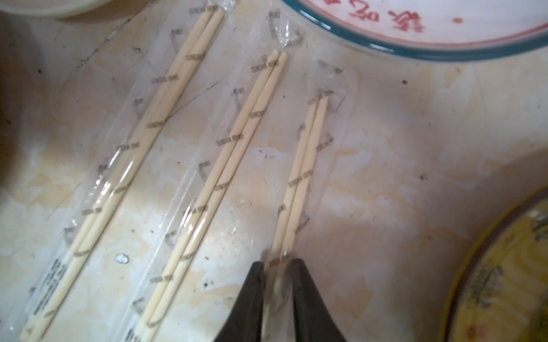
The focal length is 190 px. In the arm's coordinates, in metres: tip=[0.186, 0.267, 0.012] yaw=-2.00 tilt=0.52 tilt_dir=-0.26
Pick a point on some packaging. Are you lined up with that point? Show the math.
Packaging: pixel (235, 244)
Going straight down, the gripper lands at: (277, 275)
Offset right in the image ≈ -0.023 m
Offset up in the image ≈ 0.014 m
Image right, in the arm's axes = (cos(yaw), sin(yaw)) = (cos(-2.00), sin(-2.00)) = (-0.416, -0.909)
Image up, in the arm's axes = (-sin(yaw), cos(yaw)) = (0.909, -0.416)
Move = offset right · image right + offset up · image up = -0.023 · (-0.416, -0.909) + 0.014 · (0.909, -0.416) = (0.022, 0.015) m
Goal = tip + move = (0.186, 0.267) + (0.022, 0.015) = (0.208, 0.282) m
Length of the move = √(0.022² + 0.015²) = 0.027 m
Lined up (within 0.02 m)? 0.027 ≥ 0.02, so no
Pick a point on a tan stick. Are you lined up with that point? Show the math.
Tan stick: pixel (174, 90)
Going straight down, the gripper lands at: (277, 275)
Offset right in the image ≈ -0.056 m
Offset up in the image ≈ 0.090 m
Image right, in the arm's axes = (cos(yaw), sin(yaw)) = (cos(-2.00), sin(-2.00)) = (-0.416, -0.909)
Image up, in the arm's axes = (-sin(yaw), cos(yaw)) = (0.909, -0.416)
Move = offset right · image right + offset up · image up = -0.056 · (-0.416, -0.909) + 0.090 · (0.909, -0.416) = (0.105, 0.013) m
Goal = tip + move = (0.186, 0.267) + (0.105, 0.013) = (0.291, 0.280) m
Length of the move = √(0.105² + 0.013²) = 0.106 m
Lined up (within 0.02 m)? 0.106 ≥ 0.02, so no
